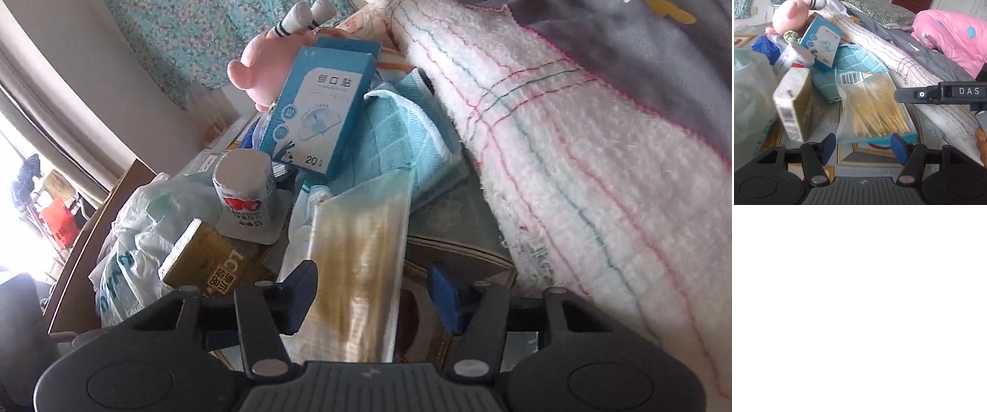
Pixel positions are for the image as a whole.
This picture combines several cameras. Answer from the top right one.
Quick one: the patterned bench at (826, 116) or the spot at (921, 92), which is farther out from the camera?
The patterned bench at (826, 116).
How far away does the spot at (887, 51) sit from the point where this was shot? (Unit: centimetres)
About 31 cm.
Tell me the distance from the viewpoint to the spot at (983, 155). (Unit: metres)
About 0.14 m.
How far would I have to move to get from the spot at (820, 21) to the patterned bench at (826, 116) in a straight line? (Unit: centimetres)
About 20 cm.
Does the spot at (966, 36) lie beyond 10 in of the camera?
Yep.
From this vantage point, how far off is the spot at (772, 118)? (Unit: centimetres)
About 15 cm.
